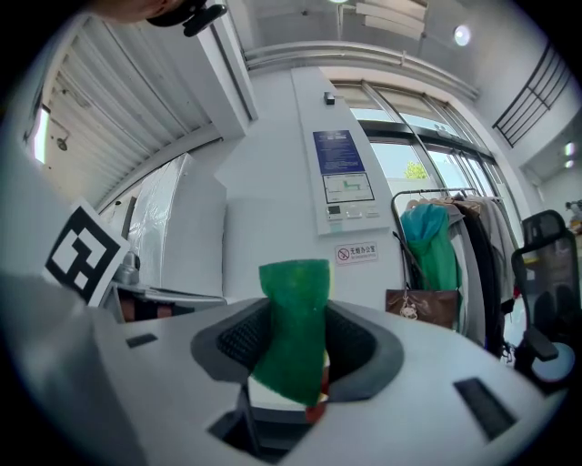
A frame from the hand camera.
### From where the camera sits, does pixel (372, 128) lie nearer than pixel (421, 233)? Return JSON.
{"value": false}

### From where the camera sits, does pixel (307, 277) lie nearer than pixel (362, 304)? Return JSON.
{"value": true}

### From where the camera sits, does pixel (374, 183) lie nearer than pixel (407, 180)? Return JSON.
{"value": true}

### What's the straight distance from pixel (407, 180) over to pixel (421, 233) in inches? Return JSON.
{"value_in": 34.3}

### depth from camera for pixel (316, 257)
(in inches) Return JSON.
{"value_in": 29.4}

